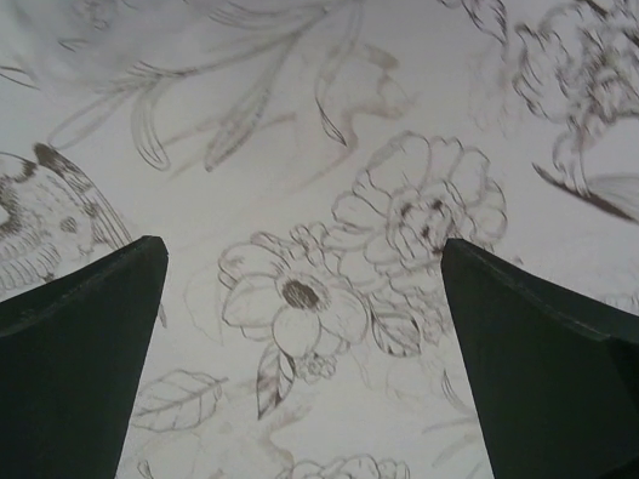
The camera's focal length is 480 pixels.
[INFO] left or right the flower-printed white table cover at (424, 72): Right.
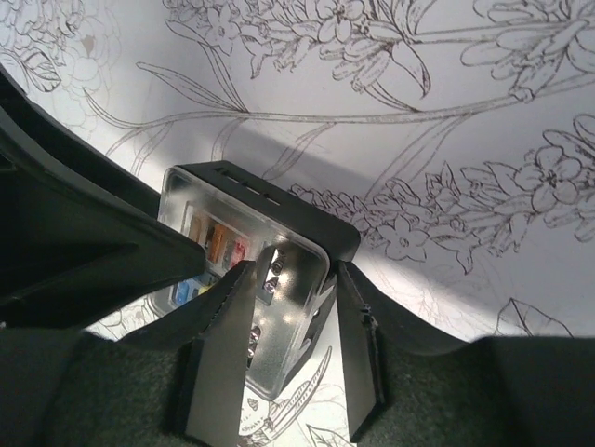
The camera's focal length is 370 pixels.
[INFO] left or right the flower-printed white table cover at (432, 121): Right.
